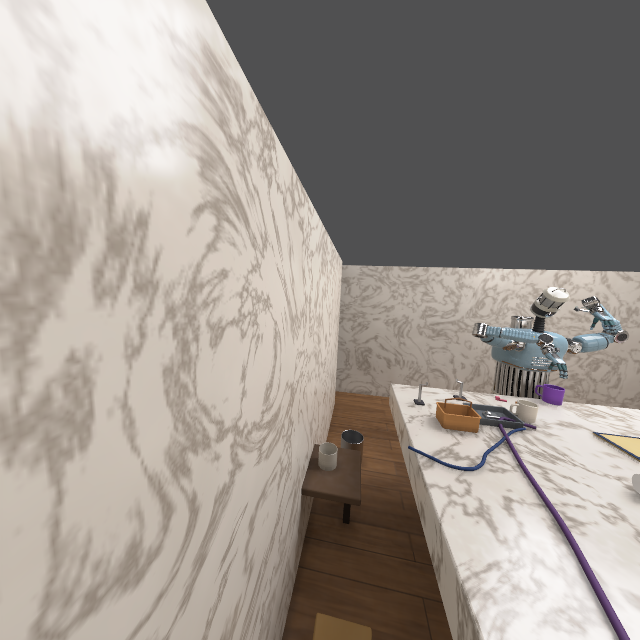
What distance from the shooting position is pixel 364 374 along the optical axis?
3015 mm

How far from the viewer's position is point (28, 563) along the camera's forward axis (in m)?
0.15

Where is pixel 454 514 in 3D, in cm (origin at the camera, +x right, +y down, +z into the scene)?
(37.2, 53.8, 62.5)

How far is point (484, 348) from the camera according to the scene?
2.73m

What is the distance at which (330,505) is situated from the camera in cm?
143.7

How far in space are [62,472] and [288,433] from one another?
2.236ft

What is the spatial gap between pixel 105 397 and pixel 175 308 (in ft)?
0.35

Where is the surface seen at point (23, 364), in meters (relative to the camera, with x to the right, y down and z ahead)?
(-0.193, 0.029, 0.147)

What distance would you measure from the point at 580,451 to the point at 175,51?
1.61 meters

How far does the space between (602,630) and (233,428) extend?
773 millimetres

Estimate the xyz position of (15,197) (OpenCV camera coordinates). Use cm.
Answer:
(-18.8, -7.5, 13.9)

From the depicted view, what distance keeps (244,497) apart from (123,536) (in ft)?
1.01

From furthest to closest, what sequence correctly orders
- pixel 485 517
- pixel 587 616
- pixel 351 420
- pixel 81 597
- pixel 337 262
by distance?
pixel 351 420, pixel 337 262, pixel 485 517, pixel 587 616, pixel 81 597

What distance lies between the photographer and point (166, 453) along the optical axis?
26.6 cm

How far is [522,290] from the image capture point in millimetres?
2589

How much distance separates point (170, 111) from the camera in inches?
9.55

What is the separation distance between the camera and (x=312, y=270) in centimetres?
100.7

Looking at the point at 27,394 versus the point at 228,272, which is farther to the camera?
the point at 228,272

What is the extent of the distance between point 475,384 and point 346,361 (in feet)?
5.26

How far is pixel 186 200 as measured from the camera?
0.27m

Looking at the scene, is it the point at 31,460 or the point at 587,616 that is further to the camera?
the point at 587,616

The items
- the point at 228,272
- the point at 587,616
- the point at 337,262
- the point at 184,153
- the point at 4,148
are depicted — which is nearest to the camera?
the point at 4,148

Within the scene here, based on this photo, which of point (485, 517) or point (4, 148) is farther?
point (485, 517)
